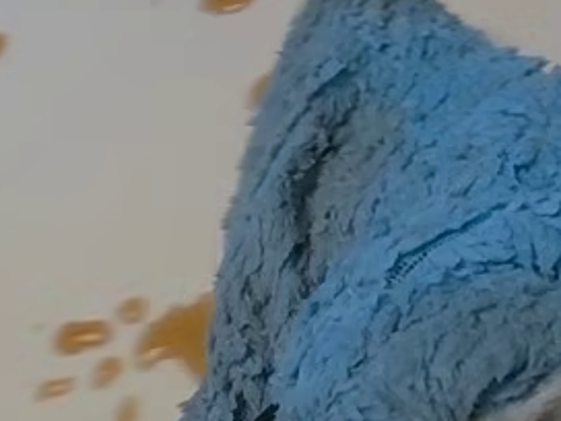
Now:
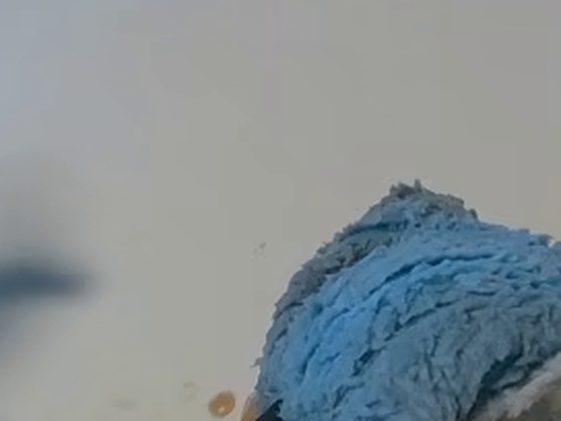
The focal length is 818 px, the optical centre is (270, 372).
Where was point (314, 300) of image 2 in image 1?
moved
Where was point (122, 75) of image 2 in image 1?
out of view
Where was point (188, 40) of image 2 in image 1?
out of view
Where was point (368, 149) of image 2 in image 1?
out of view
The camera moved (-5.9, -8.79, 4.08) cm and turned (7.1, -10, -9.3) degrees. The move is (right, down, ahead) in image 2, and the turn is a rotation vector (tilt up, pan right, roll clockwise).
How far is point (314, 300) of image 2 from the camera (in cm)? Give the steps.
Same point in image 1: it moved, so can't triangulate
Depth by eye: about 11.5 cm
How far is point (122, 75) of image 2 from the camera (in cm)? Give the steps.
Same point in image 1: out of view, so can't triangulate
Depth by eye: about 42.8 cm
